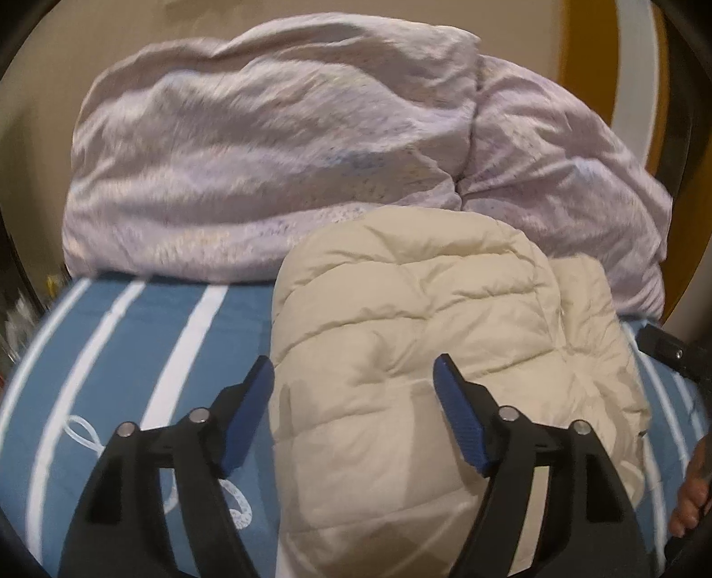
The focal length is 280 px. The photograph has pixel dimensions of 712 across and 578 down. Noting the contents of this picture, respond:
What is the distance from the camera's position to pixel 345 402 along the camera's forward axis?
0.12m

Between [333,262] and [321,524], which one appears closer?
[321,524]

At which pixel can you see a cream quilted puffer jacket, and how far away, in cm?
(428, 340), 13.9 cm

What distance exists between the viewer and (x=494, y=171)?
293 mm

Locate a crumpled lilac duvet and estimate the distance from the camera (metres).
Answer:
(284,146), 0.258 metres

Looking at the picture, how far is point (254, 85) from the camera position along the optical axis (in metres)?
0.22

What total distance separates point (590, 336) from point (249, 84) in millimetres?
403

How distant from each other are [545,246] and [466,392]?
314 millimetres

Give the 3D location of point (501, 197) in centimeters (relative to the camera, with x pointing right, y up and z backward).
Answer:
(18.7, 11.8, -30.8)

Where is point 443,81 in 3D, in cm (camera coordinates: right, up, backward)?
(10.4, 24.6, -24.8)

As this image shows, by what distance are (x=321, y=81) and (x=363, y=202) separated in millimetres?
146

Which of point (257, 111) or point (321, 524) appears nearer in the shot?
point (321, 524)

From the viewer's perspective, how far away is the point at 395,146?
0.845 feet

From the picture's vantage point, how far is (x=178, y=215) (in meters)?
0.27

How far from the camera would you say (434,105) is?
10.44 inches

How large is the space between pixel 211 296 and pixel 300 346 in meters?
0.19

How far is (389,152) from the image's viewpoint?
0.855ft

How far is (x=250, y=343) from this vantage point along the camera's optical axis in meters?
0.25

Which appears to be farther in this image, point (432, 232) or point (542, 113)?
point (542, 113)
